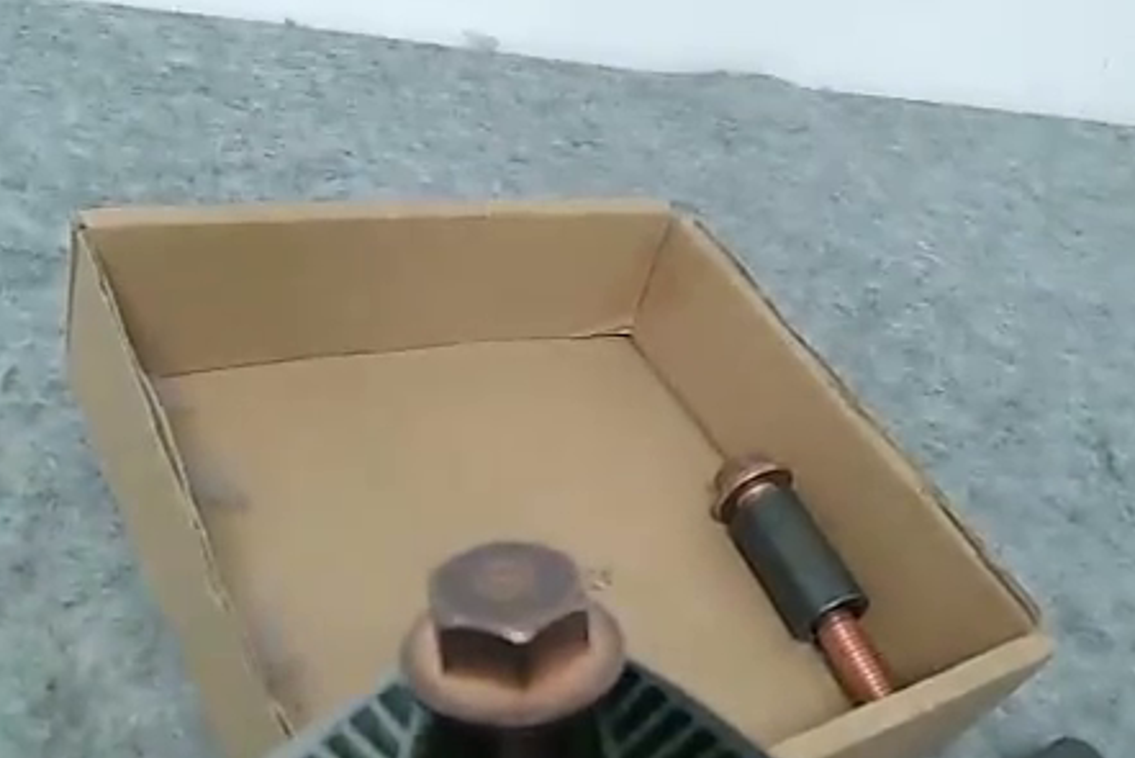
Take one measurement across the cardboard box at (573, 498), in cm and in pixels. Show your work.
Real size ≈ 17.4 cm
Endpoints: (119, 498), (941, 498)
Size in the image = 941 - 119 = 822 px
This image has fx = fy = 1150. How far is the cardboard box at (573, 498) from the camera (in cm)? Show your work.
Distance from the camera = focal length · real size / size in the image = 1150 · 17.4 / 822 = 24.3 cm
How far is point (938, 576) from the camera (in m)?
0.258
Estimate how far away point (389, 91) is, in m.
0.396
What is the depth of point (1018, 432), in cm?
36.4
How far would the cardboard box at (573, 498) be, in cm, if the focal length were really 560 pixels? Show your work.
Distance from the camera = focal length · real size / size in the image = 560 · 17.4 / 822 = 11.9 cm
